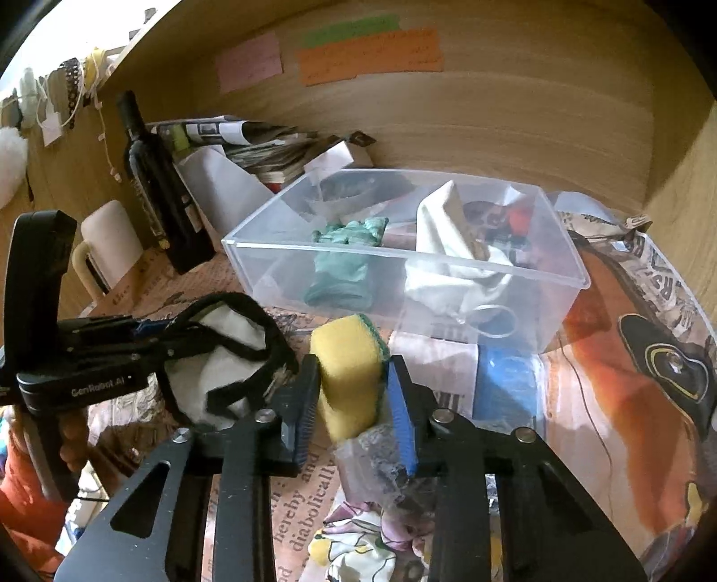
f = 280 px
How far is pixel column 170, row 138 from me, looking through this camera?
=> Approximately 0.289 m.
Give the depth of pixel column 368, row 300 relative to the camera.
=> Approximately 0.190 m.
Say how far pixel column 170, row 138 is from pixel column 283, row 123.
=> Approximately 0.184 m.
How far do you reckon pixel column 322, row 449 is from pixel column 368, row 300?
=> Approximately 0.102 m.
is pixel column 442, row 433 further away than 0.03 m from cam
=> Yes.
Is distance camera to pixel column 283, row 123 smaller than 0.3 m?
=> No.
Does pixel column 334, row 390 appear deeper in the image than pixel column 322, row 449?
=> No.
